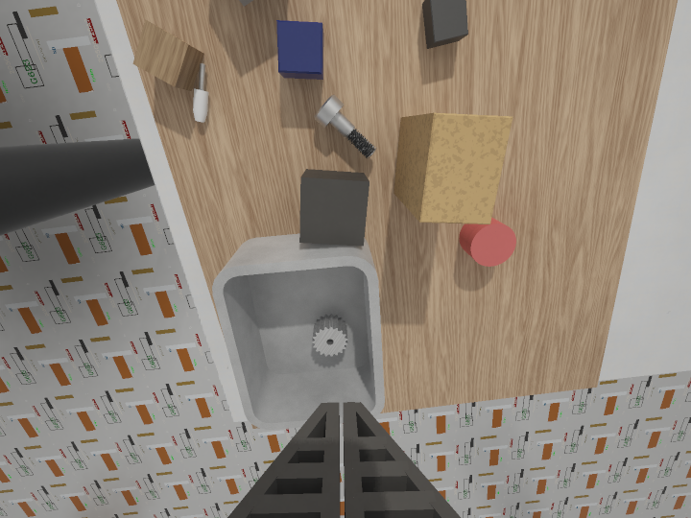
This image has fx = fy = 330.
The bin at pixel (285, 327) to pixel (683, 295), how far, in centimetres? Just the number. 41.0
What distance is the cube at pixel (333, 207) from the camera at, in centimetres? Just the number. 24.1
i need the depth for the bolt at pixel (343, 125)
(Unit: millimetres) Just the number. 250
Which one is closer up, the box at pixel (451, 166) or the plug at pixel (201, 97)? box
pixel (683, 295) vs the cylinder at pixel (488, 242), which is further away pixel (683, 295)
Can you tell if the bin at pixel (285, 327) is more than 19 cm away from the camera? yes
